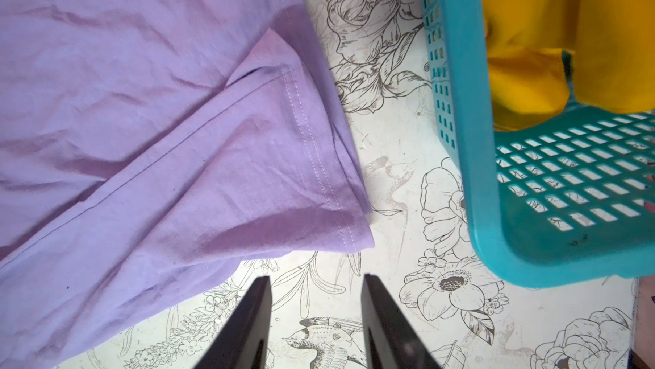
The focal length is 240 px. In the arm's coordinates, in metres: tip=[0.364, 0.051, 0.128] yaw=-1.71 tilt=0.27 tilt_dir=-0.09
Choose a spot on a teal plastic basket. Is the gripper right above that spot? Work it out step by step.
Teal plastic basket: pixel (566, 184)
Going straight down, the gripper lands at: (319, 188)
Error right in the picture: about 0.146 m
Error up in the picture: about 0.024 m
Picture right, in the arm's axes = (cos(yaw), sin(yaw)) = (cos(-1.71), sin(-1.71)) = (-0.139, -0.990)
Picture up, in the arm's axes = (-sin(yaw), cos(yaw)) = (0.990, -0.139)
Move = error right * picture right + error up * picture up = 0.146 * (-0.139, -0.990) + 0.024 * (0.990, -0.139) = (0.003, -0.148) m
New position = tip + move = (0.364, 0.051) + (0.003, -0.148) = (0.367, -0.097) m
Distance to move = sqrt(0.003^2 + (-0.148)^2) = 0.148 m
Lined up (within 0.02 m)? 0.148 >= 0.02, so no
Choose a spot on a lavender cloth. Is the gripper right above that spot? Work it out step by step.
Lavender cloth: pixel (166, 160)
Going straight down, the gripper lands at: (319, 188)
Error right in the picture: about -0.128 m
Error up in the picture: about 0.022 m
Picture right, in the arm's axes = (cos(yaw), sin(yaw)) = (cos(-1.71), sin(-1.71)) = (-0.139, -0.990)
Picture up, in the arm's axes = (-sin(yaw), cos(yaw)) = (0.990, -0.139)
Move = error right * picture right + error up * picture up = -0.128 * (-0.139, -0.990) + 0.022 * (0.990, -0.139) = (0.040, 0.124) m
New position = tip + move = (0.364, 0.051) + (0.040, 0.124) = (0.404, 0.175) m
Distance to move = sqrt(0.040^2 + 0.124^2) = 0.130 m
Lined up (within 0.02 m)? 0.130 >= 0.02, so no
